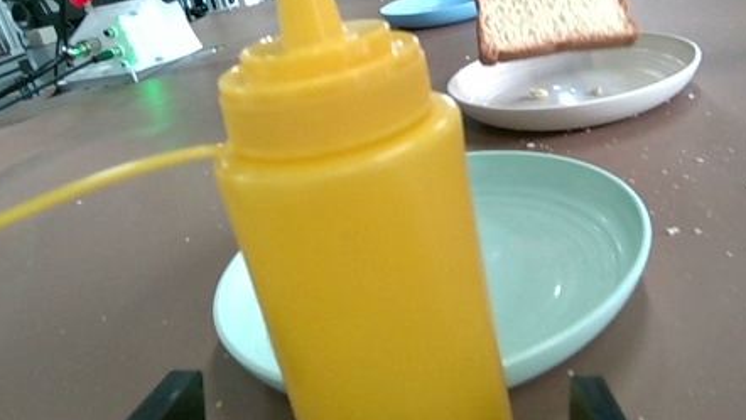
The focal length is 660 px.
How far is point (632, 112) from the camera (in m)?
0.451
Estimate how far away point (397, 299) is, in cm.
11.7
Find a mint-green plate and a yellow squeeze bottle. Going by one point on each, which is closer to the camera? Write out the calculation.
Mint-green plate: at (564, 230), depth: about 32.4 cm
Yellow squeeze bottle: at (343, 183), depth: about 10.8 cm
Compare the depths: 10.8 < 32.4
Closer to the camera: yellow squeeze bottle
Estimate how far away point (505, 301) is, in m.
0.286
